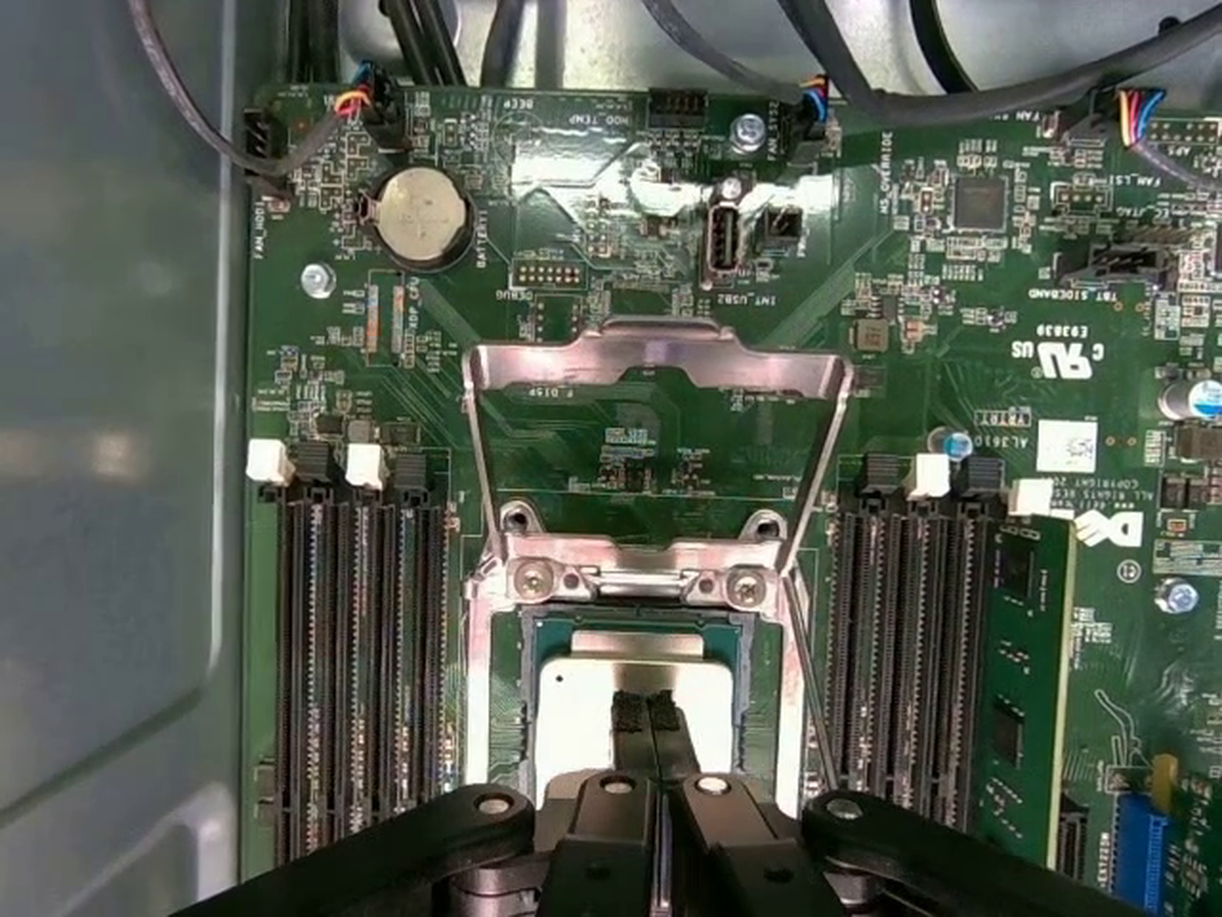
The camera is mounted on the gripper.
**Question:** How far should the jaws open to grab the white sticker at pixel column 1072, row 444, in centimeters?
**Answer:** 1.3 cm

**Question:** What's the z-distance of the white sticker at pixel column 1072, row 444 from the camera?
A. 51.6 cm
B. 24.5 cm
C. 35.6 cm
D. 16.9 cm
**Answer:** D.

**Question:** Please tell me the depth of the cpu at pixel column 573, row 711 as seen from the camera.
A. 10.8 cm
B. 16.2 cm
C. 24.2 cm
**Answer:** B.

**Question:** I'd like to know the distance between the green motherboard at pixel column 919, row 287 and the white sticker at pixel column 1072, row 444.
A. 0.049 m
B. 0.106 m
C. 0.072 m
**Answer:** A.

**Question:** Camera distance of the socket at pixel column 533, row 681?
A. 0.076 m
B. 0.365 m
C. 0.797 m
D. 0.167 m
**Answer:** D.

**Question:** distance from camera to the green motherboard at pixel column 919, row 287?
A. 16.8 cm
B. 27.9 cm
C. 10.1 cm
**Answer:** A.

